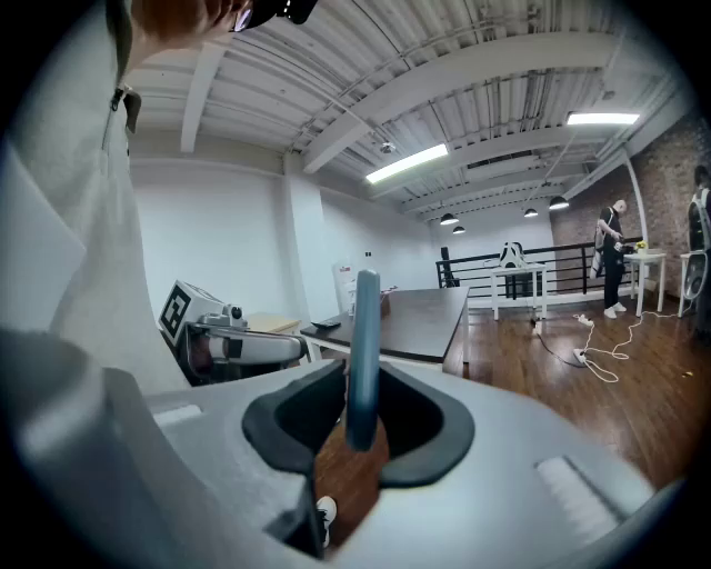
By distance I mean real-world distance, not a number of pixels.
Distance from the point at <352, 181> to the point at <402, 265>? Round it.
8 ft
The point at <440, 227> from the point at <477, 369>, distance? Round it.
18 ft
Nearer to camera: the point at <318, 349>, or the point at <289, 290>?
the point at <318, 349>
